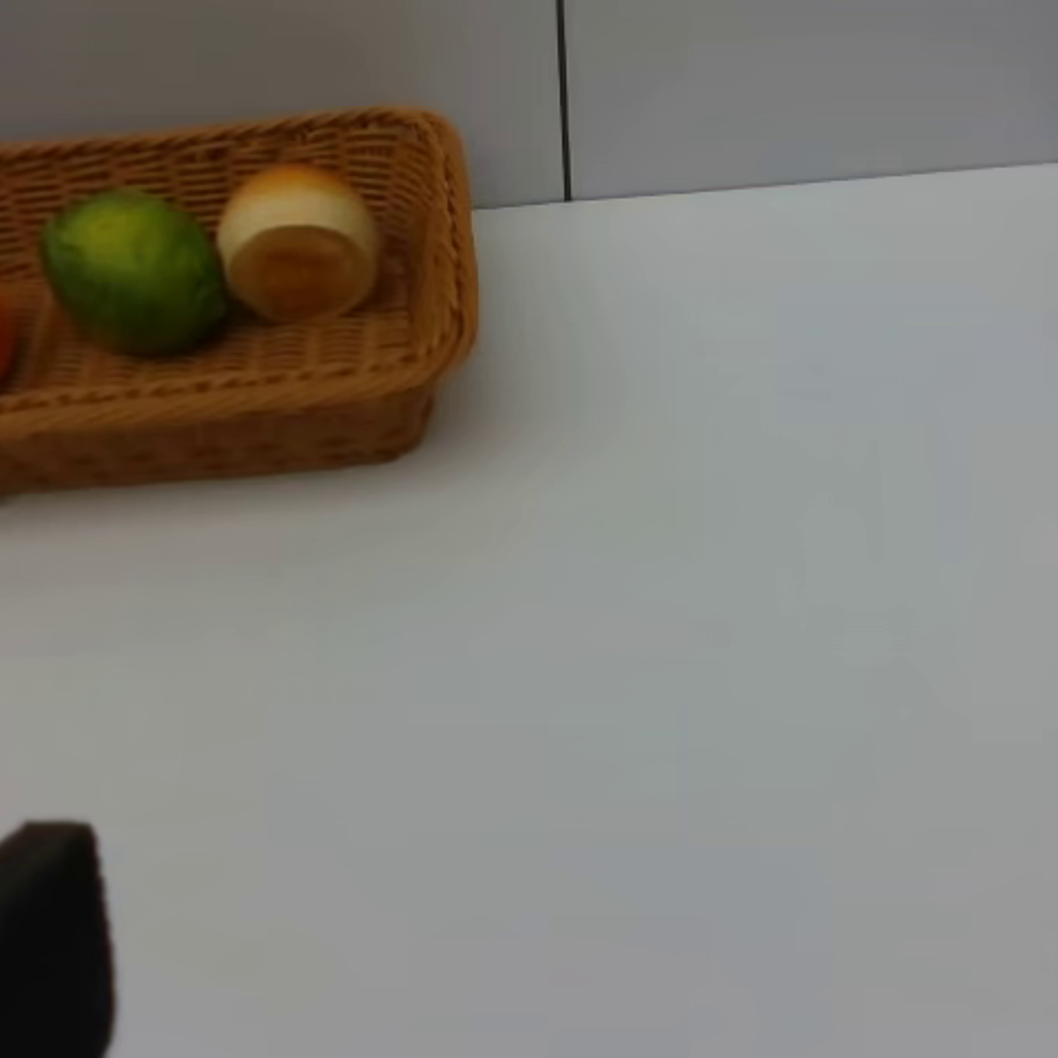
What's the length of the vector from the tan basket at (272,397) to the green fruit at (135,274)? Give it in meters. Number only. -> 0.114
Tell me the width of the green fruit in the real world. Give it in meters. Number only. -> 0.068
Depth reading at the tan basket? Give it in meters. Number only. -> 0.486
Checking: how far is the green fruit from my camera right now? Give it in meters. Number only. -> 0.554
